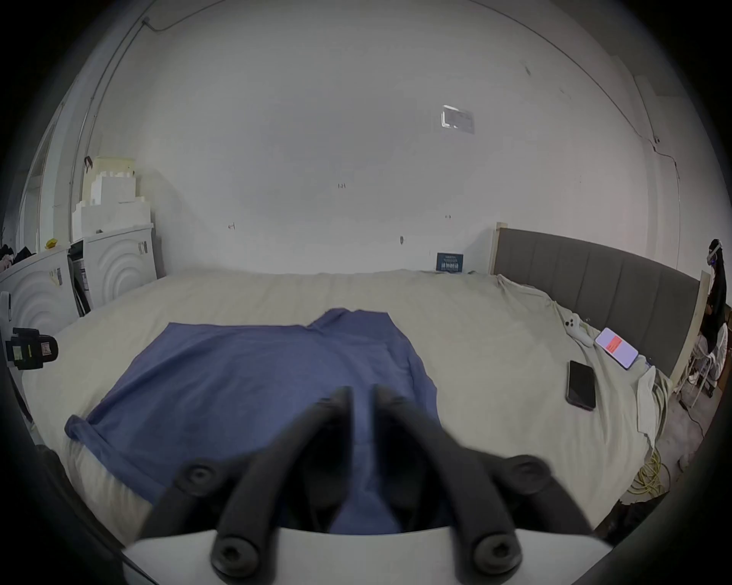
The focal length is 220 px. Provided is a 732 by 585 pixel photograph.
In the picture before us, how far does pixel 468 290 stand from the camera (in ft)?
2.733

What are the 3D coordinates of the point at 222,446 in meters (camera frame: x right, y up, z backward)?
(-0.193, -0.207, -0.201)

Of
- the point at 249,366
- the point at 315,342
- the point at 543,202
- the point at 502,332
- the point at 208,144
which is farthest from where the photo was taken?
the point at 543,202

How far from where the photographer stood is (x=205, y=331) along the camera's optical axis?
44.5 cm

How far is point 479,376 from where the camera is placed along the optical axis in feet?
1.208

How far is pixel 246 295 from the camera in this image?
2.373ft

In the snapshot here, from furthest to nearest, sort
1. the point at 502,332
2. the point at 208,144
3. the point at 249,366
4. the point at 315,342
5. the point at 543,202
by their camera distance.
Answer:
the point at 543,202 > the point at 208,144 > the point at 502,332 > the point at 315,342 > the point at 249,366

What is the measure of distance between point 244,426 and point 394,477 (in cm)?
28.2

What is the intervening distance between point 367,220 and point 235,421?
1067 millimetres

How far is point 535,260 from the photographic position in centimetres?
80.2

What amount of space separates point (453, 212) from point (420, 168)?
317 mm

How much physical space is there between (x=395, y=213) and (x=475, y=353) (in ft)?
2.934

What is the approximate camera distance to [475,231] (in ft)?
3.885

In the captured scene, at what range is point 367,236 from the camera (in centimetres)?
114.8

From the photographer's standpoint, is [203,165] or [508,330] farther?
[203,165]

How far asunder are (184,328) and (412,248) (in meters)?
1.113

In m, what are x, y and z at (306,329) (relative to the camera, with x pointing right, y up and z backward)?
(-0.141, -0.086, -0.492)

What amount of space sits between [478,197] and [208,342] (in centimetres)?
143.6

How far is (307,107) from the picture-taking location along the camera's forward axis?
0.876 m

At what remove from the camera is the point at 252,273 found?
1074mm

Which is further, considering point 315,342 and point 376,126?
point 376,126

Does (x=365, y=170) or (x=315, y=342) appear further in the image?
(x=365, y=170)

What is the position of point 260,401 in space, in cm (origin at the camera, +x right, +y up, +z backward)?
(-16.7, -17.3, -29.1)
